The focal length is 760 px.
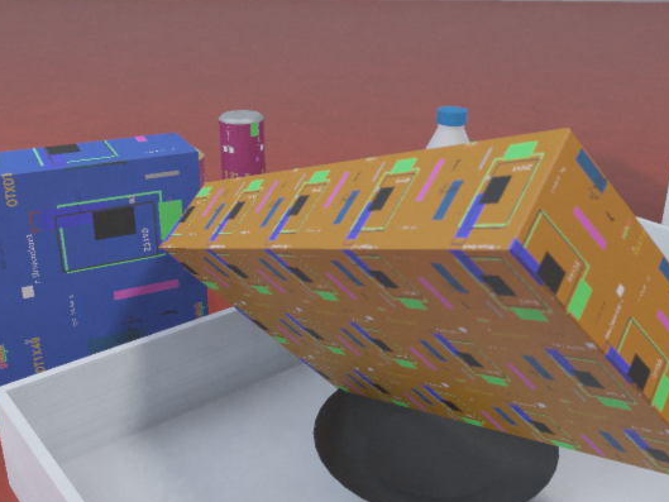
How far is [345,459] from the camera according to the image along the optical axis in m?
0.51

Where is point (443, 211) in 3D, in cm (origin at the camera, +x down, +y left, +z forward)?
(-1.5, -4.3, 29.5)

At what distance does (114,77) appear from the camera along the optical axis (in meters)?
1.76

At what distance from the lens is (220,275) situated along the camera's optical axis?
474 mm

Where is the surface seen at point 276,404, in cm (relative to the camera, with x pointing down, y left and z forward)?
(11.9, 4.5, 59.0)

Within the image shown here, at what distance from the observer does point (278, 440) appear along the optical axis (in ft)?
1.80

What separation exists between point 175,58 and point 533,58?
97.1 centimetres

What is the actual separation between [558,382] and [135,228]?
334mm

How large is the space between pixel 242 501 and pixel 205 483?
0.03m

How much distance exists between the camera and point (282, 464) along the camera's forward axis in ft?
1.72

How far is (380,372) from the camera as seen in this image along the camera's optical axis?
47.5 centimetres

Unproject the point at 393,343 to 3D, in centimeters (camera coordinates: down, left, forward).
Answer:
(5.0, -3.2, 40.9)

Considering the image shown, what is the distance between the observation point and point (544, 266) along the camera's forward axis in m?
0.27

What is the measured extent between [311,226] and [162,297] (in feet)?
0.83

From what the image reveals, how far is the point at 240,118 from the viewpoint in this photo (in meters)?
0.88

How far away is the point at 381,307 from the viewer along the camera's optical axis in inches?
14.61
